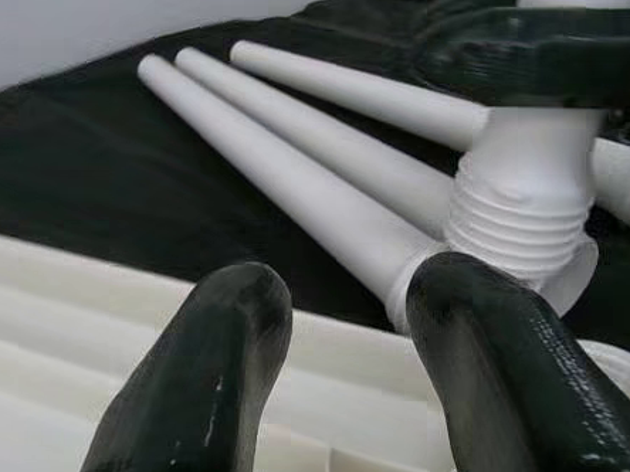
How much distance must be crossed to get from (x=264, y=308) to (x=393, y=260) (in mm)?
147

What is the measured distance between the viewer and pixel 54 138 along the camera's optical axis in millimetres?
376

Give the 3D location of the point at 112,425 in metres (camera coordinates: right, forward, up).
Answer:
(-0.022, 0.062, -0.021)

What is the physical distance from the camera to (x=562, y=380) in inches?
2.45

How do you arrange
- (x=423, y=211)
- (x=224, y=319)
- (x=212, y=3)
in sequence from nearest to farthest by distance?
(x=224, y=319)
(x=423, y=211)
(x=212, y=3)

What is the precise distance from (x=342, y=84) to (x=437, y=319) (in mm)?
354

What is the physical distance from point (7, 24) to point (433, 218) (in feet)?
1.35

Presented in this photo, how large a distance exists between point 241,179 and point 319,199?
0.07 meters

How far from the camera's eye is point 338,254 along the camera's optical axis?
26.0cm

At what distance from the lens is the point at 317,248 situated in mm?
277

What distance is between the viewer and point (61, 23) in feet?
1.65

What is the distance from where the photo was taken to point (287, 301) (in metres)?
0.10

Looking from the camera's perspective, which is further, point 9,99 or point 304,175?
point 9,99

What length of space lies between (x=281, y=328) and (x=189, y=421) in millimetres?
36

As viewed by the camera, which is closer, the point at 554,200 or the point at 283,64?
the point at 554,200

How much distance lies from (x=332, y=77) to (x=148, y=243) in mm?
211

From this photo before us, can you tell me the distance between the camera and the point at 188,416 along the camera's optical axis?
6.0 cm

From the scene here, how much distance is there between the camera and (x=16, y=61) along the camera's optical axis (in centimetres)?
48.4

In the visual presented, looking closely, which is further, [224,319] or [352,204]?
[352,204]

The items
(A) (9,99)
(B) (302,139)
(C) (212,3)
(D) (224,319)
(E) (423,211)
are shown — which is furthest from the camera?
(C) (212,3)

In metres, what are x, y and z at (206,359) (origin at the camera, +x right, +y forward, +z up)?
(-0.013, 0.066, -0.014)

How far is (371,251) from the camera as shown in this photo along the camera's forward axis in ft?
0.79

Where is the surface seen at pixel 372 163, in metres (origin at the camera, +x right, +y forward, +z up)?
(0.030, 0.300, 0.038)
